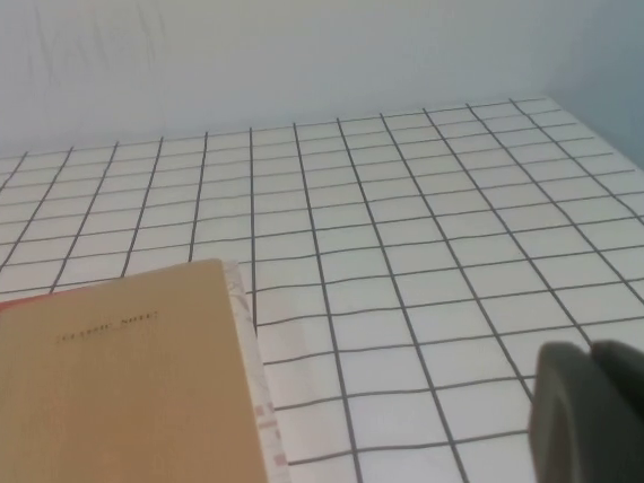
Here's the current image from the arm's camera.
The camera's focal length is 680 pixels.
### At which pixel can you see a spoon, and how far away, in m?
I don't see any spoon in this image.

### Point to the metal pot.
No metal pot in view, so I can't say.

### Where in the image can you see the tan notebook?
(x=110, y=394)

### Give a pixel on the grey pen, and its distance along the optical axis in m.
This image doesn't seem to have a grey pen in it.

